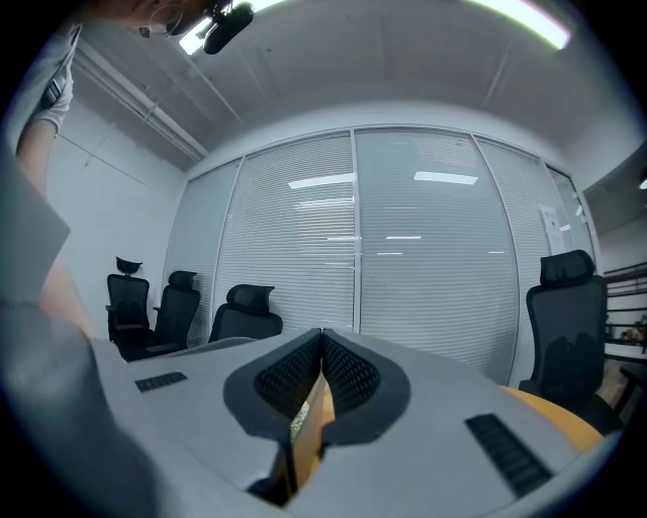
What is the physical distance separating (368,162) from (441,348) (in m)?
1.267

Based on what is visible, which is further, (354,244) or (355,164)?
(355,164)

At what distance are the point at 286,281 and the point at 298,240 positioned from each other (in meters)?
0.274

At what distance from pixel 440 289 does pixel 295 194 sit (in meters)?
1.105

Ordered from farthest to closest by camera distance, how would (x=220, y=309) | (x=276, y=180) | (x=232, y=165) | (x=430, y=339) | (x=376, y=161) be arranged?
(x=232, y=165) > (x=276, y=180) > (x=376, y=161) > (x=220, y=309) > (x=430, y=339)

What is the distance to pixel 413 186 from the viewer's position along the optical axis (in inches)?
33.80

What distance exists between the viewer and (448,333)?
0.641 metres

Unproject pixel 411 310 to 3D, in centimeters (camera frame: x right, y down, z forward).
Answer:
(46.8, 29.8, 72.5)

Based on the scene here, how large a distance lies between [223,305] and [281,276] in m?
0.430

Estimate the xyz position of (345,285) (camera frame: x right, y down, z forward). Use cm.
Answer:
(11.6, 17.5, 83.8)

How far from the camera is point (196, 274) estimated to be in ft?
3.733

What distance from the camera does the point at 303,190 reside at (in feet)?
3.419

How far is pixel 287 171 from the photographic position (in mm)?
1127

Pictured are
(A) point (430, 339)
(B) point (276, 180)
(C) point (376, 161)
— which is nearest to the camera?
(A) point (430, 339)

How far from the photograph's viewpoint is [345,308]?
81.2cm

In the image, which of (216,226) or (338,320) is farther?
(216,226)

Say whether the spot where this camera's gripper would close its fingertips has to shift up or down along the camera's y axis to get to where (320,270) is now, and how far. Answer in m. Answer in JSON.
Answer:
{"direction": "down", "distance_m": 0.041}

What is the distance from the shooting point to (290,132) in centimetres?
123.8

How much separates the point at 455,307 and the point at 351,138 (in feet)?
4.563

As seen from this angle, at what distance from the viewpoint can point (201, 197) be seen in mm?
1379

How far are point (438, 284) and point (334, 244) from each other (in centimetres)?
63.9

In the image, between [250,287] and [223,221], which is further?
[223,221]

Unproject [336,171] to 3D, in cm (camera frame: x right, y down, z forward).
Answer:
(8.3, -60.0, 101.7)

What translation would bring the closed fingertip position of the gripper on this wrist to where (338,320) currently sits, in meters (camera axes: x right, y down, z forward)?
(0.082, 0.313, 0.700)

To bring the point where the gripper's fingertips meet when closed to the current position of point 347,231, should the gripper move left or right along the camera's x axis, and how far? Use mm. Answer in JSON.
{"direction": "right", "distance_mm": 143}

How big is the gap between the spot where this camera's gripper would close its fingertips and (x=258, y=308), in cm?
77.6

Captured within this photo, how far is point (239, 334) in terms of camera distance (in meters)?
0.723
